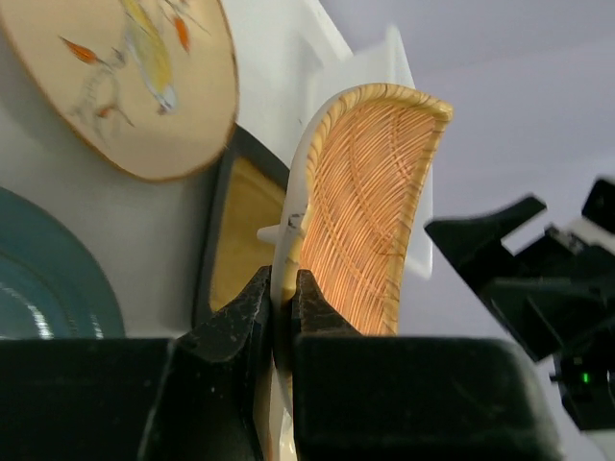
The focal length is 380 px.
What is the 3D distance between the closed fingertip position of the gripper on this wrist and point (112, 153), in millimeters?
155

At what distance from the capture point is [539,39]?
0.755m

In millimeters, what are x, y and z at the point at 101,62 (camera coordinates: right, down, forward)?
(-127, -109, 238)

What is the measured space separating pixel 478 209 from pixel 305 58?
0.523 meters

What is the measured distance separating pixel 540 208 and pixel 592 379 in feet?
0.550

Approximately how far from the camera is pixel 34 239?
19.4 cm

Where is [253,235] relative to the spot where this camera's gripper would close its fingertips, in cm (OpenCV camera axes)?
(-4.4, -1.5, 24.9)

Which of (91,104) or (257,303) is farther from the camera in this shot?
(91,104)

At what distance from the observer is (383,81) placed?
467 mm

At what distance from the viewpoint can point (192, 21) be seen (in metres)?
0.313

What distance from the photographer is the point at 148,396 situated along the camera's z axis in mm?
33

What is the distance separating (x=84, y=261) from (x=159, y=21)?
19.0 cm

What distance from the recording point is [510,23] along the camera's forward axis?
0.708 m

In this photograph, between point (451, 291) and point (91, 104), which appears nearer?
point (91, 104)

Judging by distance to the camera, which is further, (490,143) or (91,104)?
(490,143)

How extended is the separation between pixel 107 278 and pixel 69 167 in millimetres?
74

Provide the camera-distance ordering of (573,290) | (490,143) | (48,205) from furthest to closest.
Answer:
(490,143), (573,290), (48,205)

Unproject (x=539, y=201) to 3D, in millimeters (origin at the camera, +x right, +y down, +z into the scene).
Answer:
(225, -31, 351)

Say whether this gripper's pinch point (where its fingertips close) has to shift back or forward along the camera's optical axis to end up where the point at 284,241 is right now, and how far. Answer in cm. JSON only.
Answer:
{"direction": "back", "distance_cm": 3.4}

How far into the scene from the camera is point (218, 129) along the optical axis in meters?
0.324

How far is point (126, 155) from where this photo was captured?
0.247m

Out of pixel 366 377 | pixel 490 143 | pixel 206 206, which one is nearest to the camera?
pixel 366 377

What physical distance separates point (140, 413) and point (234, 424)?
0.114ft

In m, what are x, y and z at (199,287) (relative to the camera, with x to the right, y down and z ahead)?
(-0.079, 0.042, 0.296)

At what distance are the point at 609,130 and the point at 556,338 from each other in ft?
2.263

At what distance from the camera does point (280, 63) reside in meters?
0.475

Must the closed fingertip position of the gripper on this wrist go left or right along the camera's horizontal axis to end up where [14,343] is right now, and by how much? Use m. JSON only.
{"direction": "left", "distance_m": 0.021}
